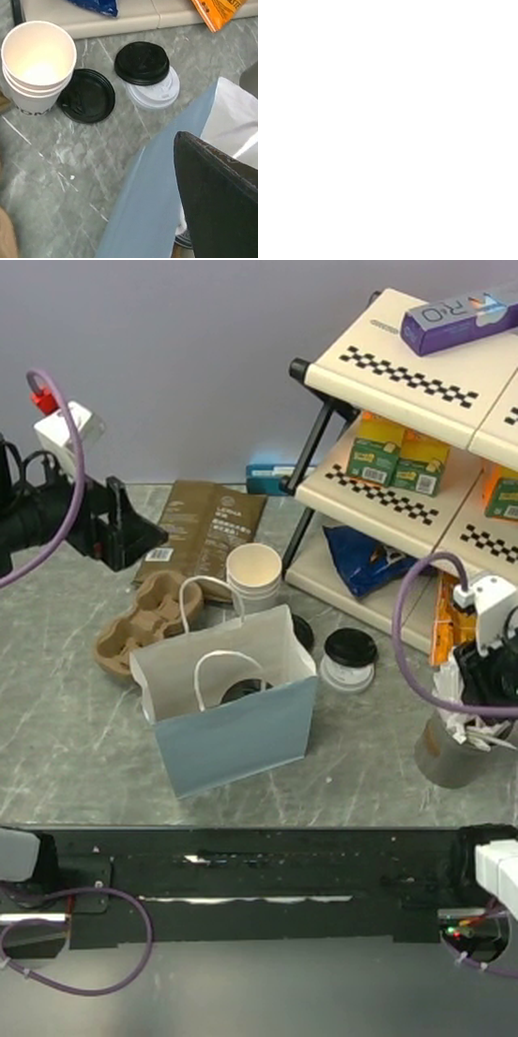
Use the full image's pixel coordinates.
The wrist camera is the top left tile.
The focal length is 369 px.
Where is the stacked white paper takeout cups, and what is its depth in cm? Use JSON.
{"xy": [38, 55], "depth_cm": 44.8}
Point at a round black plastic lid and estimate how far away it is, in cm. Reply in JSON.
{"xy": [84, 96], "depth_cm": 57.3}
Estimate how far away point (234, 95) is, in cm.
31.1
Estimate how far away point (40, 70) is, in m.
0.443
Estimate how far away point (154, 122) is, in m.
0.586
